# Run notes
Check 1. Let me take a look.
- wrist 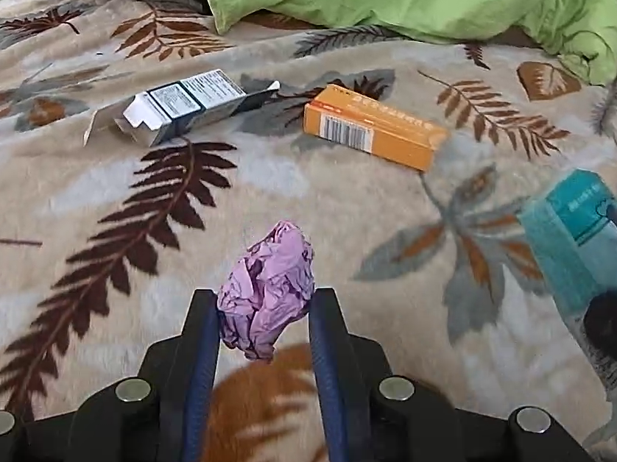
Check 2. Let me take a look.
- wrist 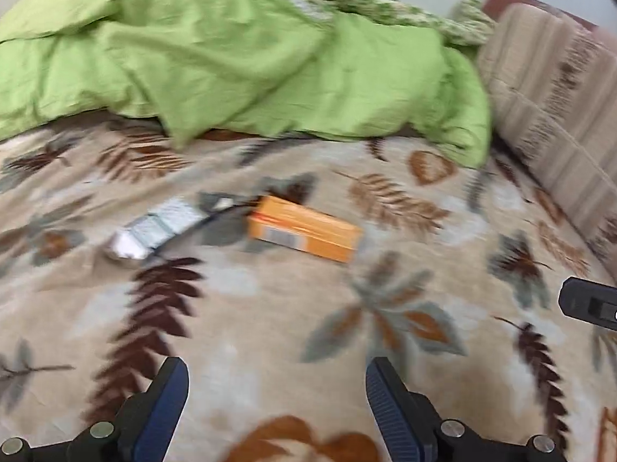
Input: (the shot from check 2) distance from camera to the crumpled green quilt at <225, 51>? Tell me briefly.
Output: Somewhere near 39.5 cm.
